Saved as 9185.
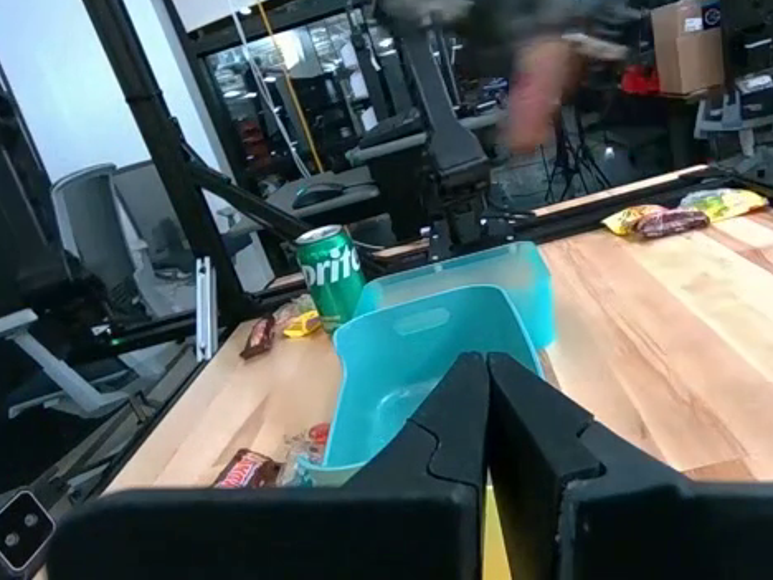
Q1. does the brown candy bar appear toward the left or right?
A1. left

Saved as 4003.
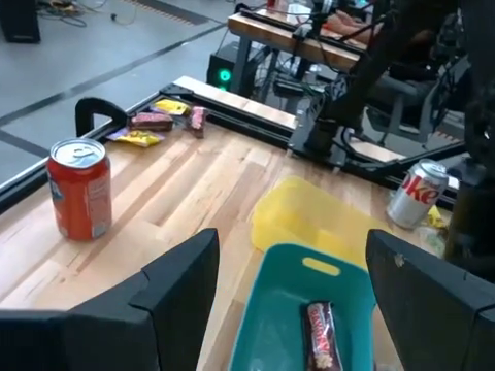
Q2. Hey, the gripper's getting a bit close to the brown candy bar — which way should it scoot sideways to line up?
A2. right

